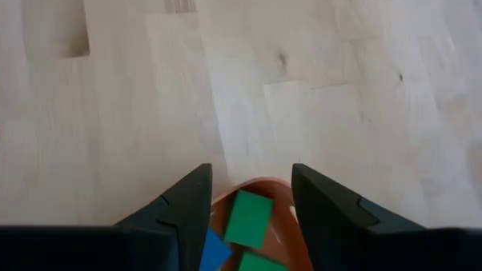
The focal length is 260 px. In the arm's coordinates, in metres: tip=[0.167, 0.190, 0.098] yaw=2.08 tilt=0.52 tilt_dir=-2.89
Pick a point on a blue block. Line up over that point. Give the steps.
Blue block: at (215, 250)
Going straight down, the gripper lands at: (221, 168)
Error right in the picture ≈ -0.007 m
Error up in the picture ≈ -0.059 m
Picture right, in the arm's axes = (cos(yaw), sin(yaw)) = (cos(2.08), sin(2.08)) = (-0.487, 0.873)
Picture up, in the arm's axes = (-sin(yaw), cos(yaw)) = (-0.873, -0.487)
Move = error right × picture right + error up × picture up = -0.007 × (-0.487, 0.873) + (-0.059) × (-0.873, -0.487) = (0.055, 0.023) m
New position = tip + move = (0.167, 0.190) + (0.055, 0.023) = (0.222, 0.213) m
Distance to move = √(0.055² + 0.023²) = 0.060 m
Already lined up (within 0.02 m)? 0.060 ≥ 0.02, so no
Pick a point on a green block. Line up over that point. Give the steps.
Green block: at (247, 223)
Going straight down, the gripper lands at: (221, 168)
Error right in the picture ≈ 0.019 m
Error up in the picture ≈ -0.042 m
Picture right, in the arm's axes = (cos(yaw), sin(yaw)) = (cos(2.08), sin(2.08)) = (-0.487, 0.873)
Picture up, in the arm's axes = (-sin(yaw), cos(yaw)) = (-0.873, -0.487)
Move = error right × picture right + error up × picture up = 0.019 × (-0.487, 0.873) + (-0.042) × (-0.873, -0.487) = (0.027, 0.037) m
New position = tip + move = (0.167, 0.190) + (0.027, 0.037) = (0.194, 0.227) m
Distance to move = √(0.027² + 0.037²) = 0.046 m
Already lined up (within 0.02 m)? 0.046 ≥ 0.02, so no
